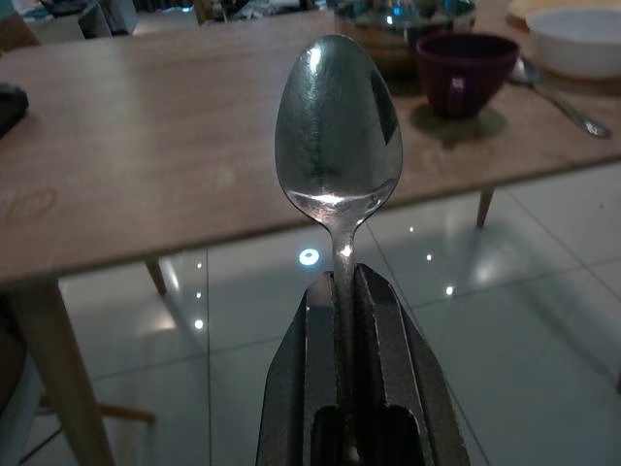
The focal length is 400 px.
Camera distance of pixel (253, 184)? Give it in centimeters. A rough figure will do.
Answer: 33
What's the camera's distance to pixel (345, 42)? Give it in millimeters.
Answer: 131
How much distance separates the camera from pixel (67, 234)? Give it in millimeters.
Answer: 297
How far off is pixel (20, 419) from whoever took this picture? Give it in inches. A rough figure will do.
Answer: 19
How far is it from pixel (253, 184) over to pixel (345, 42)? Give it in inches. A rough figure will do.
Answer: 8
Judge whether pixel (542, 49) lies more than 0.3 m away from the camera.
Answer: yes
